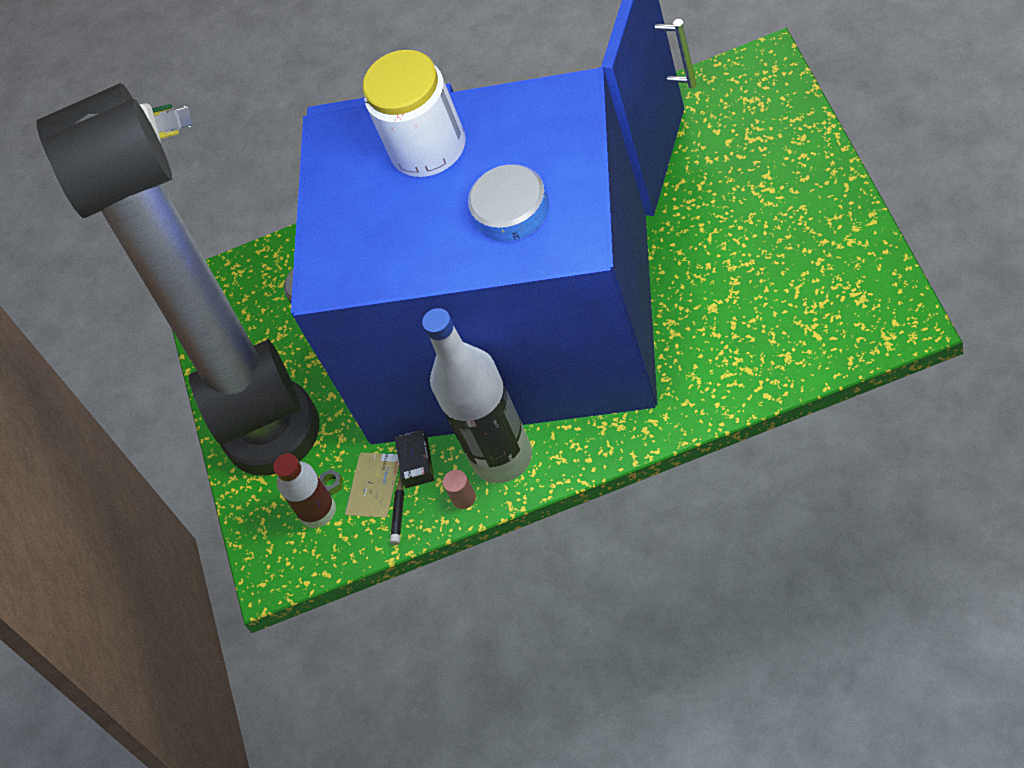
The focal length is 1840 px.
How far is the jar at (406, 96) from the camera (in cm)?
205.4
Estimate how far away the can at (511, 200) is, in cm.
198.3
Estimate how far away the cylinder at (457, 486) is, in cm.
226.5
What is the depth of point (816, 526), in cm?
279.5
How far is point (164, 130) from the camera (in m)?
2.26
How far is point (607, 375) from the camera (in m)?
2.14
